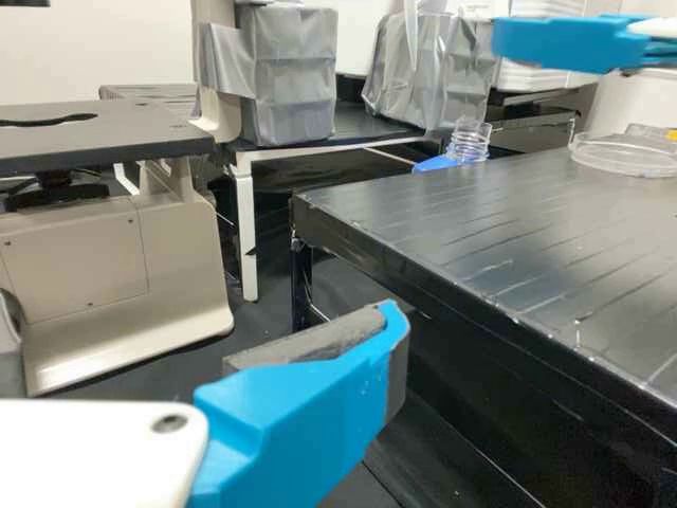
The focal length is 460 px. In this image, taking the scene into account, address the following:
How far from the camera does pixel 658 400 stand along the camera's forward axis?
143 millimetres

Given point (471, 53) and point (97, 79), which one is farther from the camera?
point (97, 79)

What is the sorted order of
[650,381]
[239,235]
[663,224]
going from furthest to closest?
1. [239,235]
2. [663,224]
3. [650,381]

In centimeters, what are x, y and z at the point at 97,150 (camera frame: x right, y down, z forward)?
(-15.0, -6.5, 29.1)

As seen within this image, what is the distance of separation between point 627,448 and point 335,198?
203 millimetres

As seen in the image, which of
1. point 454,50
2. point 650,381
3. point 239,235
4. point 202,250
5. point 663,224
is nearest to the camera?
point 650,381

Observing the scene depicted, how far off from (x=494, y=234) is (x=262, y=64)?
0.24 metres

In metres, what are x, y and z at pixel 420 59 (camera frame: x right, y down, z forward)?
(0.086, -0.205, 0.489)

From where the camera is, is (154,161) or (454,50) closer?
(154,161)

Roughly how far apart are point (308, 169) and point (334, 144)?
10.46 inches

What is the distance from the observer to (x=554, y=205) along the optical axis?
1.010 ft

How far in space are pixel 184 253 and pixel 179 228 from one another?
23 millimetres

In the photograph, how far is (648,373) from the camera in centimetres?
15.5

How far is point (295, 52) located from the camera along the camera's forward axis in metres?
0.39

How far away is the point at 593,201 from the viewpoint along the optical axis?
1.046 ft

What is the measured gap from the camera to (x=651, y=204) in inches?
12.57

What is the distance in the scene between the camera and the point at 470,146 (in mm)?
410

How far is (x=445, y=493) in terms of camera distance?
279 millimetres

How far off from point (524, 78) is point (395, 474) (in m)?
0.49

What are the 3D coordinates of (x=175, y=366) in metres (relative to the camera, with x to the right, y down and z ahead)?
(-0.135, 0.093, 0.384)

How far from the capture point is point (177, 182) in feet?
1.21

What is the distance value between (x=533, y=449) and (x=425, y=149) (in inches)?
16.85

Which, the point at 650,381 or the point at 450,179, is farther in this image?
the point at 450,179
